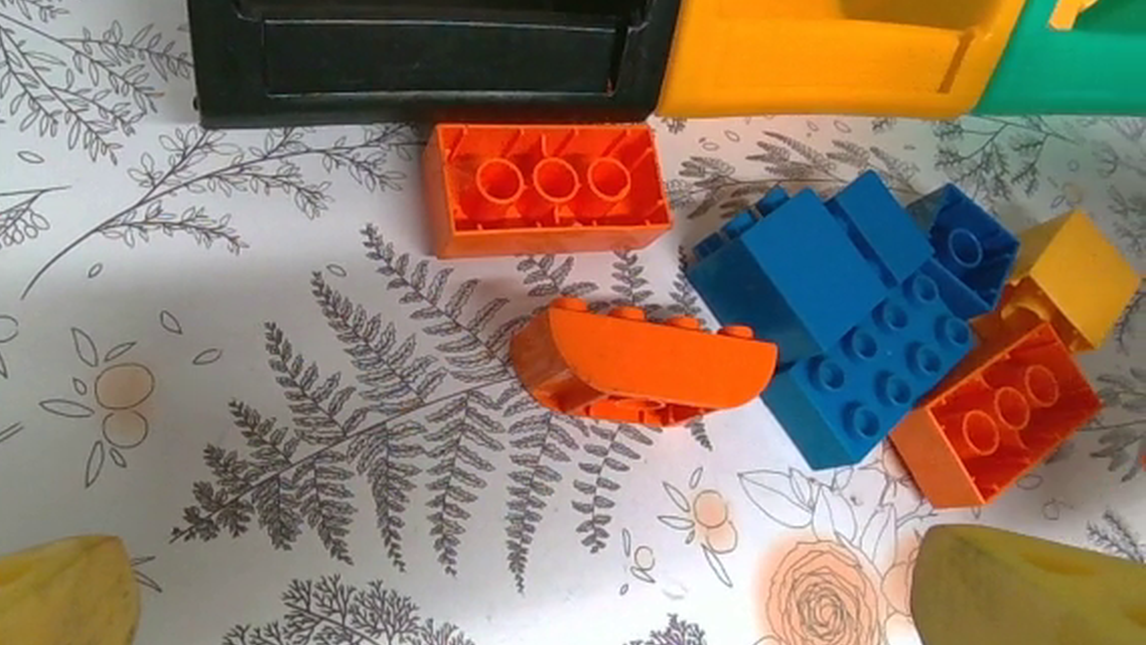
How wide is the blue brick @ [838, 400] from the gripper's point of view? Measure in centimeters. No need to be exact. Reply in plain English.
Approximately 3 cm.
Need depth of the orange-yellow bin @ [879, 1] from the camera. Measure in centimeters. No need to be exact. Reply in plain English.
Approximately 28 cm.
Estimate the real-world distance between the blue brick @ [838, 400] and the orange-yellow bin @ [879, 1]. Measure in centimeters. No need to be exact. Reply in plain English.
They're about 15 cm apart.
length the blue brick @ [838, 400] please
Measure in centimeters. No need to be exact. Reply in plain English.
6 cm or so.
